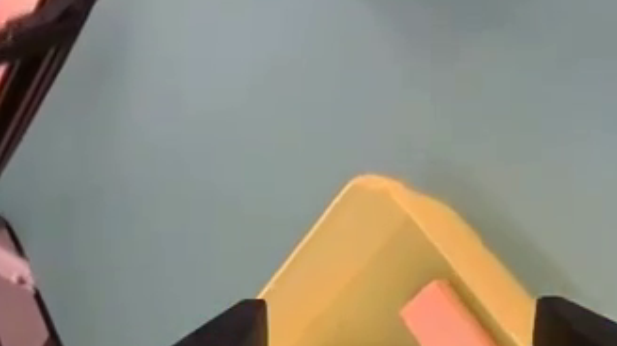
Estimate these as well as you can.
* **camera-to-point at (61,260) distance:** 59.7 cm.
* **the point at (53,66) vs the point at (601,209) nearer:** The point at (601,209).
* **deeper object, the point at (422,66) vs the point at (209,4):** The point at (209,4).
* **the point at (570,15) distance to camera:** 30.6 cm.
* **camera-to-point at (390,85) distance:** 37.3 cm.
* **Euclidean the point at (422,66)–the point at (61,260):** 41.1 cm.
